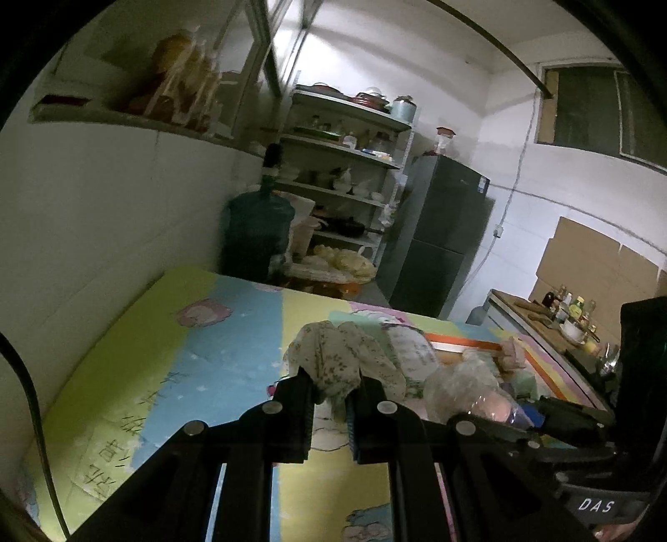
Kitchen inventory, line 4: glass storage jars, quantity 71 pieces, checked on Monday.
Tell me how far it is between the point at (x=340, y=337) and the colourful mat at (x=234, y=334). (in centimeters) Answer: The actual distance between the point at (x=340, y=337) and the colourful mat at (x=234, y=334) is close to 24.8cm.
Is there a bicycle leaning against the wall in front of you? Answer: No, there is no bicycle in view.
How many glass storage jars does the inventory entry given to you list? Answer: The entry lists 71 pieces.
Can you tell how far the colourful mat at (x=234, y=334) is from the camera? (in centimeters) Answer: The camera is separated from the colourful mat at (x=234, y=334) by 32.4cm.
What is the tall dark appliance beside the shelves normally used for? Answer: Keeping food cold
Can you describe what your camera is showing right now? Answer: My dark gripper is over a colourful striped surface with a bunched-up cloth and plastic bags on it, in a white-walled kitchen with a shelf rack, a dark fridge and a counter of bottles.
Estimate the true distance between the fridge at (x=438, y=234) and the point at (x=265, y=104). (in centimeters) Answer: The estimated distance from the point at (x=265, y=104) to the fridge at (x=438, y=234) is 166.3cm.
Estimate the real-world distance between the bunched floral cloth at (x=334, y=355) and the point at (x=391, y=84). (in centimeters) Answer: The segment joining the bunched floral cloth at (x=334, y=355) and the point at (x=391, y=84) has a length of 261.0cm.
